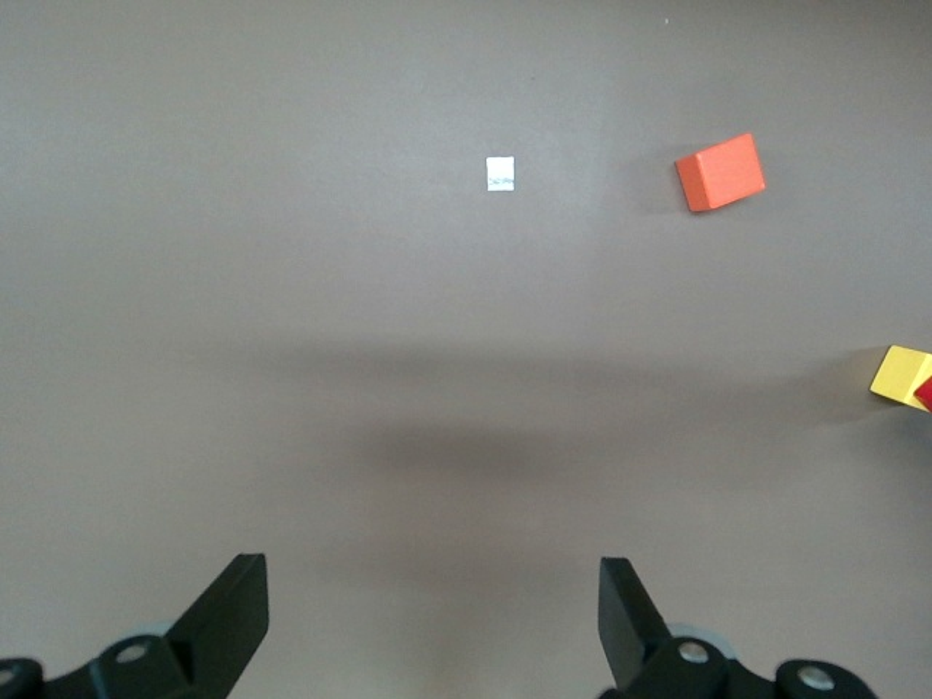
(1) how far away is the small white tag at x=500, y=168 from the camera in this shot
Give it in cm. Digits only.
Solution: 52.0
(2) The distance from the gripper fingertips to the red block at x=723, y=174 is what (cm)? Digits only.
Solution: 44.2
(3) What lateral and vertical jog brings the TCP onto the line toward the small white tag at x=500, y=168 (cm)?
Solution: 3.7 right, 20.3 up
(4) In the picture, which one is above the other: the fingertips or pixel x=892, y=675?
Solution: the fingertips
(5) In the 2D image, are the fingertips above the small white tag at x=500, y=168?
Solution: no
